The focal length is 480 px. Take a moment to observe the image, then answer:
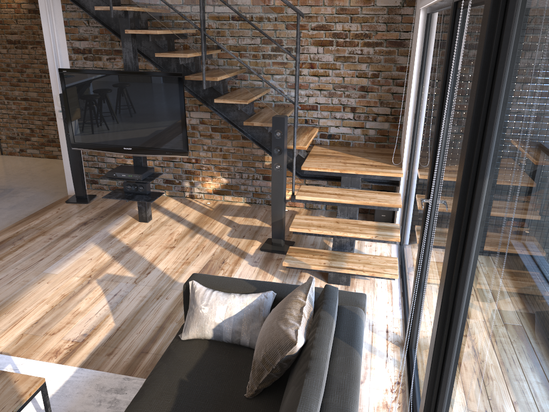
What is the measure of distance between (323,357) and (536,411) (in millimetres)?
1059

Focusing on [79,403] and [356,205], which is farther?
[356,205]

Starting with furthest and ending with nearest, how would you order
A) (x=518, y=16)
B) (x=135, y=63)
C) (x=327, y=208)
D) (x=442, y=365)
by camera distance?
(x=327, y=208)
(x=135, y=63)
(x=442, y=365)
(x=518, y=16)

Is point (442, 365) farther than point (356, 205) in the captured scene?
No

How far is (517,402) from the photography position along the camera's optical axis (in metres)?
1.01

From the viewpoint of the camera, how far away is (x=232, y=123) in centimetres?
463

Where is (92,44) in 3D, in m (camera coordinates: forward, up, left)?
(5.17, 1.83, 1.98)

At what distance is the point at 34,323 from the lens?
127 inches

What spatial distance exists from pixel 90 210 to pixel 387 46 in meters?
3.52

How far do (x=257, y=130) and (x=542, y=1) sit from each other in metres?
3.65

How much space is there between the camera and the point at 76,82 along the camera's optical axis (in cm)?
433

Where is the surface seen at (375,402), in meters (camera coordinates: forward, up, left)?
(2.59, -1.03, -0.55)

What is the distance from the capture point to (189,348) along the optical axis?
7.88 feet

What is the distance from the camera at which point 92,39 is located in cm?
515

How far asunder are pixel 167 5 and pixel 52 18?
202 cm

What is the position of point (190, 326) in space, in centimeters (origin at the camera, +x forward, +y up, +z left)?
(246, -58, 44)

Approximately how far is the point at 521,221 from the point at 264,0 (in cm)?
417

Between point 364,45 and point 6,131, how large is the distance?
20.5 feet

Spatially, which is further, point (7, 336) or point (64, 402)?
point (7, 336)

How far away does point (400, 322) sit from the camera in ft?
10.8

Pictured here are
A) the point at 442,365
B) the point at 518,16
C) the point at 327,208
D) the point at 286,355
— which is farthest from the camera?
the point at 327,208

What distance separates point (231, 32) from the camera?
3.87m

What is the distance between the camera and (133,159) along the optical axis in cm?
465
